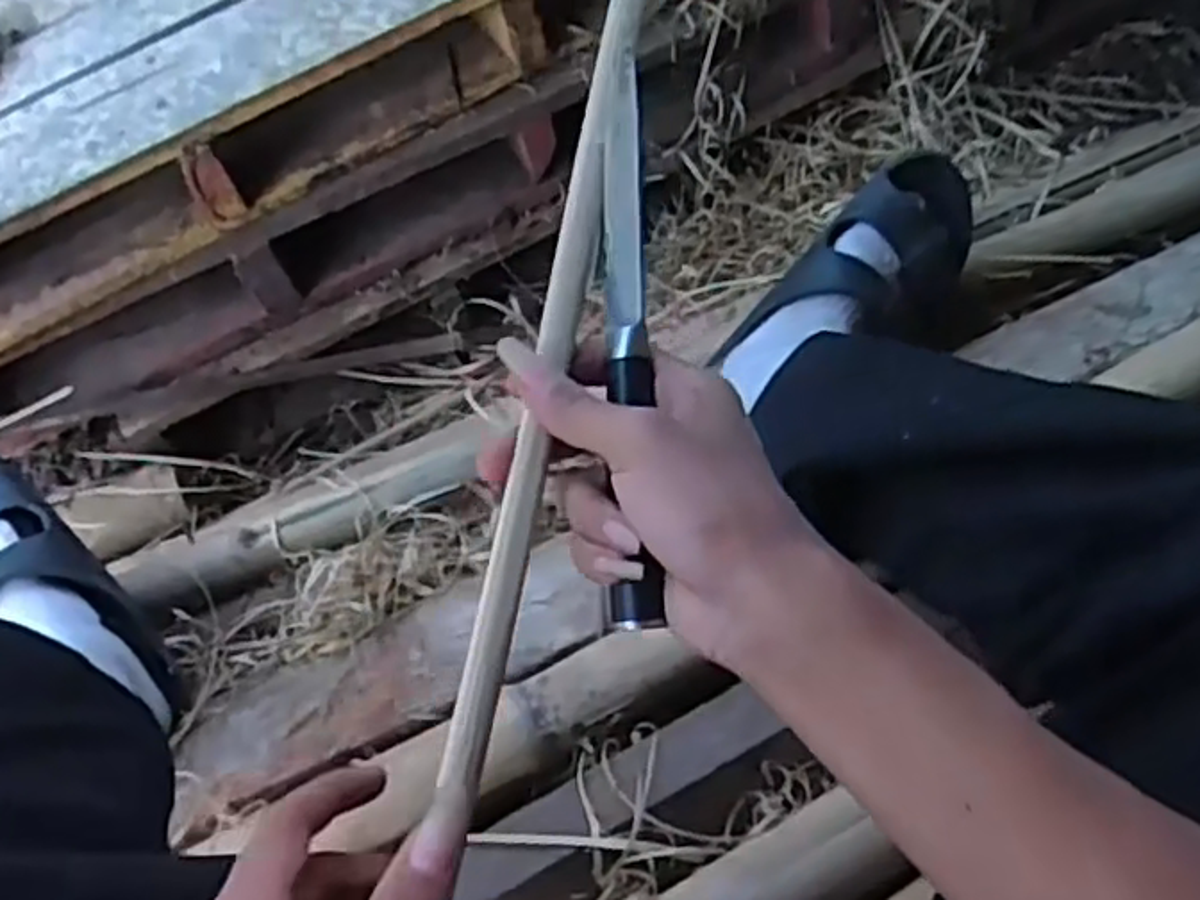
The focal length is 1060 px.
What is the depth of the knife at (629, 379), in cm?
39.0
